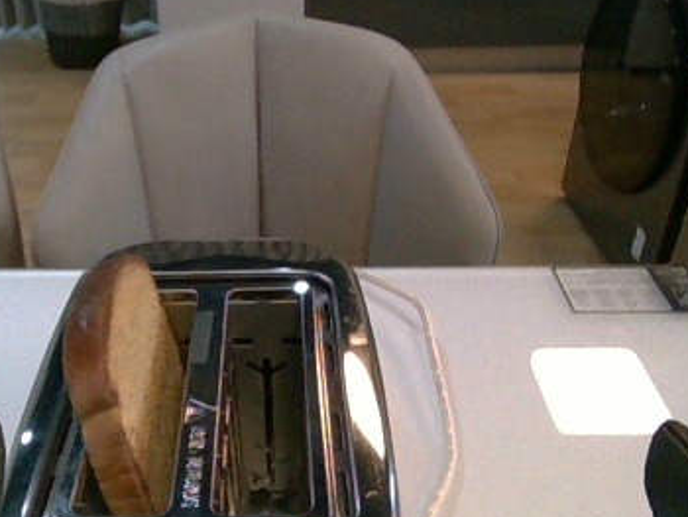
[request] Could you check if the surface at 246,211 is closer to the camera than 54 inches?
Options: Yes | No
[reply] Yes
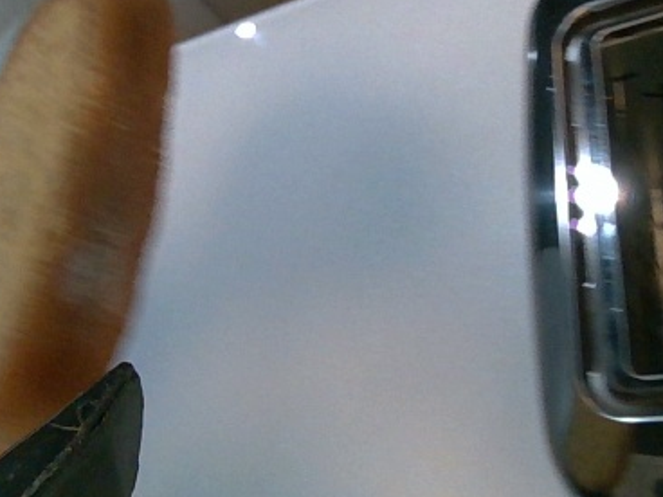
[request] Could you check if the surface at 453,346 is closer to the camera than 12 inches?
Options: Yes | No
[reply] No
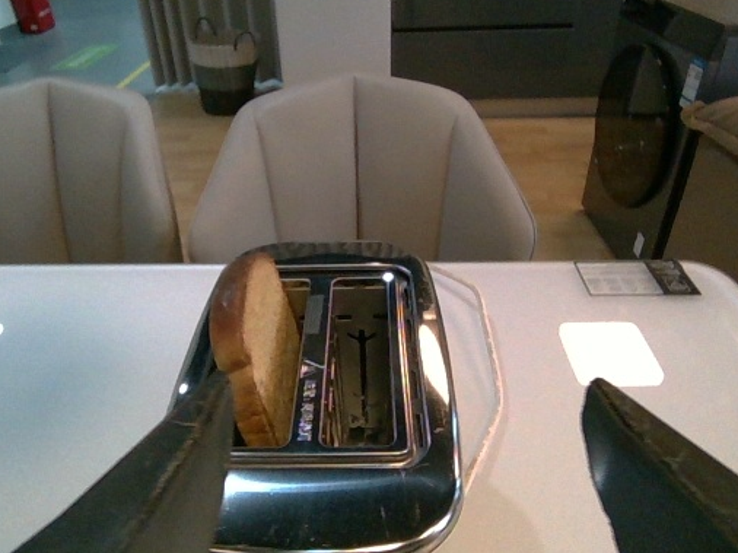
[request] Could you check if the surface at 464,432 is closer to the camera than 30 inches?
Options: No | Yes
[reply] Yes
